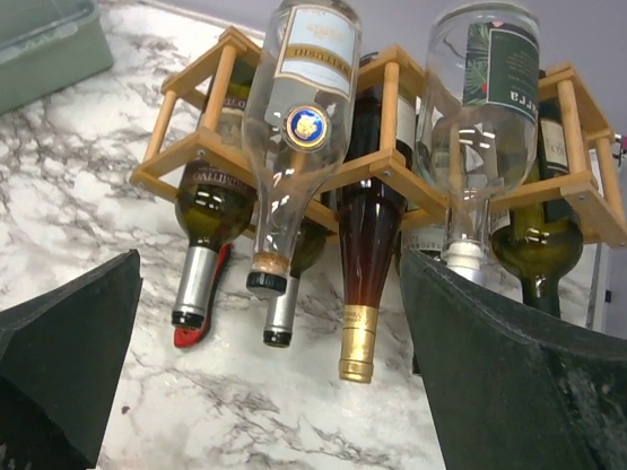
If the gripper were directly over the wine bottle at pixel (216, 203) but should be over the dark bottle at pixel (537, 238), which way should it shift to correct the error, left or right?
right
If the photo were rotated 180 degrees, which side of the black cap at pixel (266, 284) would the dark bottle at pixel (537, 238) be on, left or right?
left
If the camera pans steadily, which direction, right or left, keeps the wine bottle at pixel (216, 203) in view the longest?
left
